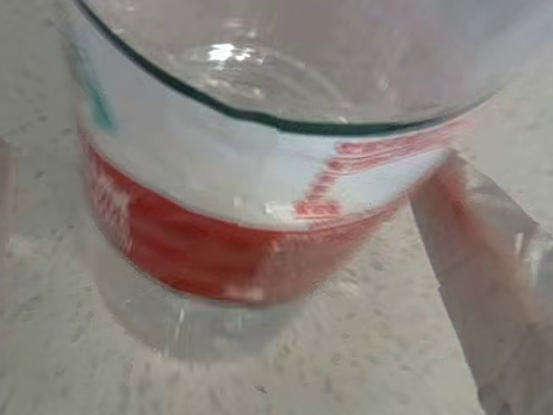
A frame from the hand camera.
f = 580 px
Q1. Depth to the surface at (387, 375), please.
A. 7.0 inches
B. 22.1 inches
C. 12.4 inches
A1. A. 7.0 inches

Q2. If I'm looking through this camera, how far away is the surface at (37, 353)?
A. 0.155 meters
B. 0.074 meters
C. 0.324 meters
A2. A. 0.155 meters

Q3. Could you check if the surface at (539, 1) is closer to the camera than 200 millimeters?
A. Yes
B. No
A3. B. No

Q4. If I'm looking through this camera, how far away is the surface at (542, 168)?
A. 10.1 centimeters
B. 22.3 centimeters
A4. B. 22.3 centimeters

